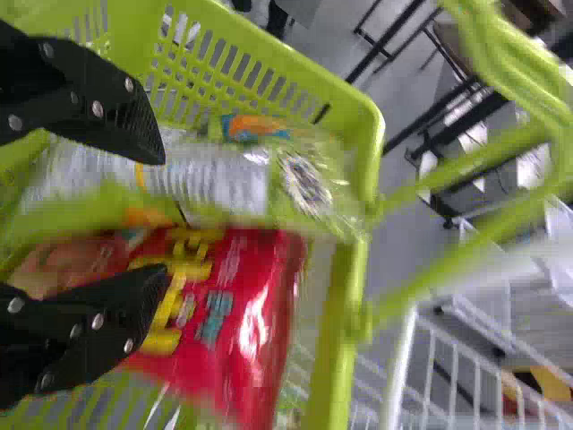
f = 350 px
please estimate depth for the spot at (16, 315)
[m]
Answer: about 0.09 m
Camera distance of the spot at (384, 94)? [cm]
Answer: about 217 cm
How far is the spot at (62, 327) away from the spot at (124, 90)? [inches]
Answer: about 3 in
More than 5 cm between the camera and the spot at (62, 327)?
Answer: yes
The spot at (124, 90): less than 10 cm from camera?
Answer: no
